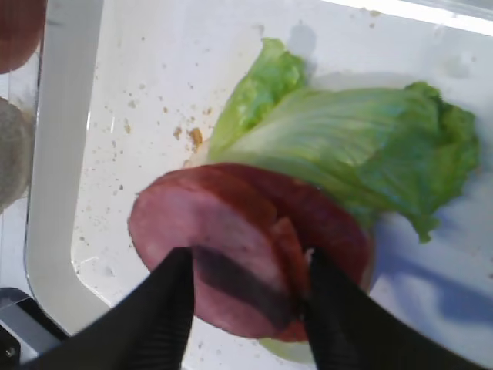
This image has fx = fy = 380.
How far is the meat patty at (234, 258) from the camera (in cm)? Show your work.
Actual span ≈ 5.7 cm
Endpoints: (155, 181), (294, 317)
Span in pixels = sqrt((294 - 155)^2 + (317 - 181)^2) = 194 px
Depth = focal length * actual span / span in pixels = 380 * 5.7 / 194 = 11.2 cm
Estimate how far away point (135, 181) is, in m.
0.200
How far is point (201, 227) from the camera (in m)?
0.108
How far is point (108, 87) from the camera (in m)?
0.198
